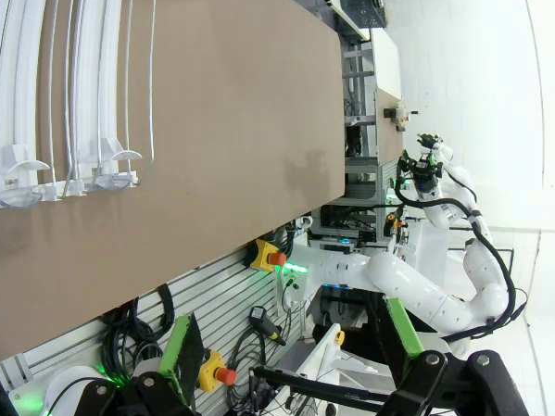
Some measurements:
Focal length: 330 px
Can you tell if point (31, 21) is more than 11 cm away from the camera? Return a boolean.
True
Going by depth from the camera, is point (50, 150) the nearer one relative to point (132, 249)? Return a boolean.
True
Need depth of point (211, 202) from the camera. Measure in cm. Reply in plain English.
The camera is separated from point (211, 202) by 57.6 cm.
how far between point (132, 249) and point (211, 202)
Measure in cm. Reply in plain English.
The distance separating point (132, 249) and point (211, 202) is roughly 18.1 cm.
which is nearer, point (440, 321) or point (58, 182)
Reply in plain English.
For point (440, 321) versus point (58, 182), closer to the camera is point (58, 182).
How far from the camera would you say point (520, 259) is in cm? Reply in plain English.
The z-distance from the camera to point (520, 259) is 355.2 cm.
Measure how far point (50, 150) and point (31, 21) are from each other. Measure in cm. Reply in plain English.
The actual distance between point (50, 150) and point (31, 21) is close to 15.5 cm.
